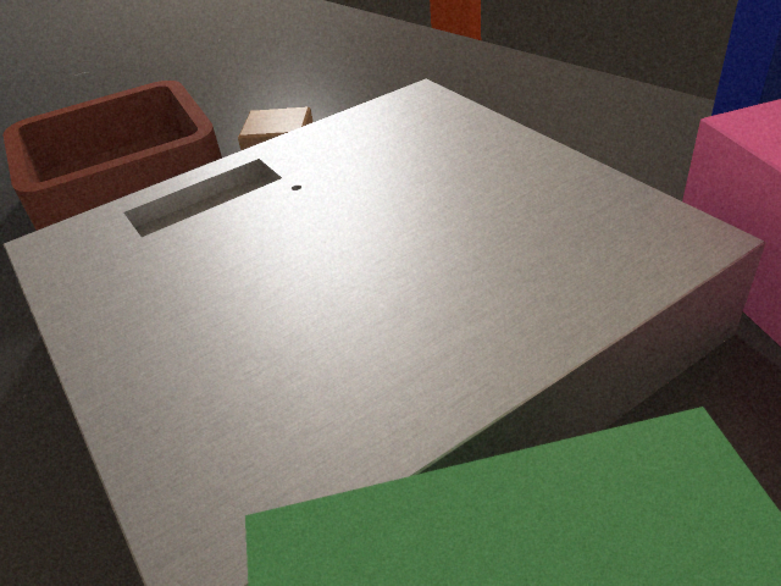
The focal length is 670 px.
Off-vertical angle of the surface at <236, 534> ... 90 degrees
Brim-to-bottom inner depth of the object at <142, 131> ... 2.9 cm
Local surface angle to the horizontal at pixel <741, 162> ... 90 degrees
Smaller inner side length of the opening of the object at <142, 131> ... 7.5 cm
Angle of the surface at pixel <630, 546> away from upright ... 90 degrees
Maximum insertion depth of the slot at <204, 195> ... 0.9 cm
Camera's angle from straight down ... 49 degrees
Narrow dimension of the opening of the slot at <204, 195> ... 2.3 cm
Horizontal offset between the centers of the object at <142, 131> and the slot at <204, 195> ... 11.3 cm
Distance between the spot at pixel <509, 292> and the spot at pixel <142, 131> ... 28.0 cm
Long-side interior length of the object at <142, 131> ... 8.4 cm
